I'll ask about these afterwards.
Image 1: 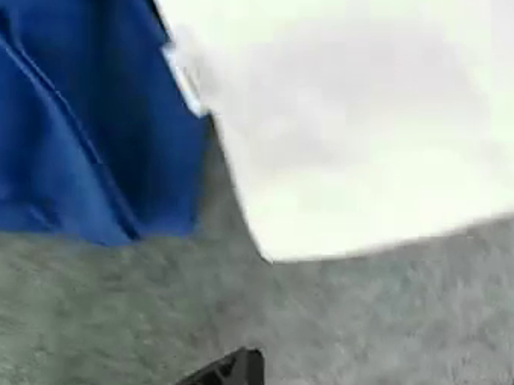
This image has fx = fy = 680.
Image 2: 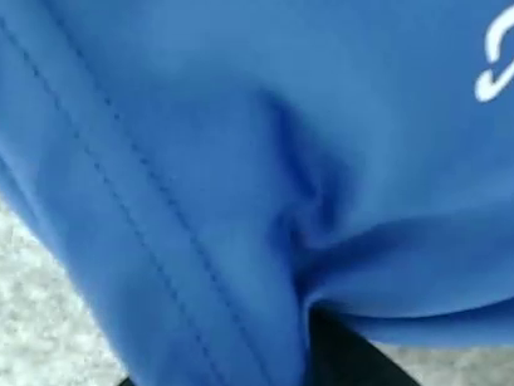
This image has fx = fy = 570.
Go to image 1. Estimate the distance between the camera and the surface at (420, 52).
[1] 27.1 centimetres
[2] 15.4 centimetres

[2] 15.4 centimetres

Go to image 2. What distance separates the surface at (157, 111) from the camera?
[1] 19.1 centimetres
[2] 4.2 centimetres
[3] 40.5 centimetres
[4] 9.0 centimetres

[4] 9.0 centimetres

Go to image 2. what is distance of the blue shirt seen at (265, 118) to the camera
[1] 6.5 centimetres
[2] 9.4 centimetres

[2] 9.4 centimetres

